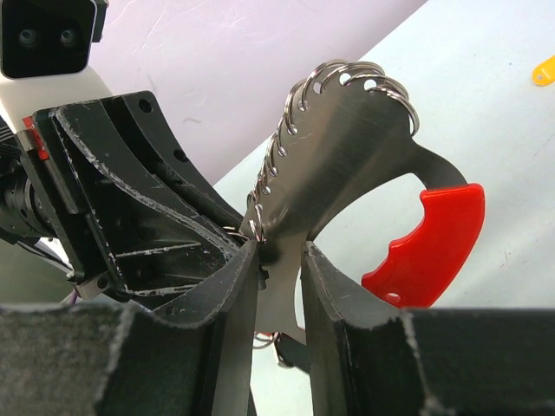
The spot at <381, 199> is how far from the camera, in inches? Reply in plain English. The spot at <381, 199> sits 15.1 inches from the camera.
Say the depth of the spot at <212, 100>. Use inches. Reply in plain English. The camera depth at the spot at <212, 100> is 26.7 inches.
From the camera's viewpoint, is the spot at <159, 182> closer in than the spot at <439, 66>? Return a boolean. True
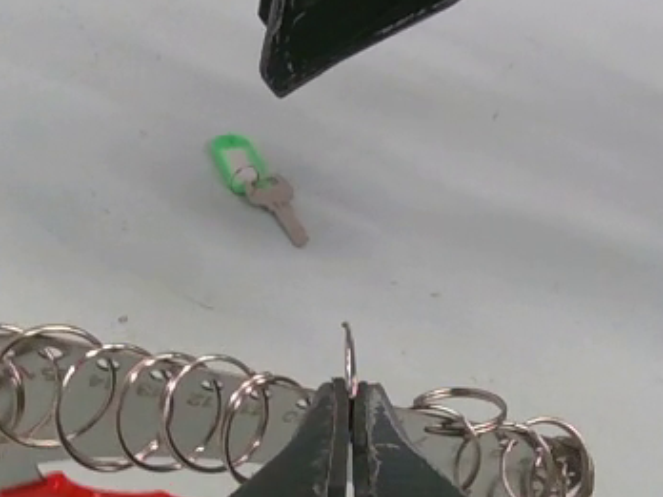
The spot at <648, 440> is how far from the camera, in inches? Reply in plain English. The spot at <648, 440> sits 12.2 inches from the camera.
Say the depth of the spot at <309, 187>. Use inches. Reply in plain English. The camera depth at the spot at <309, 187> is 16.0 inches.
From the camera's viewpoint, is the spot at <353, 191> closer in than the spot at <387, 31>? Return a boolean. False
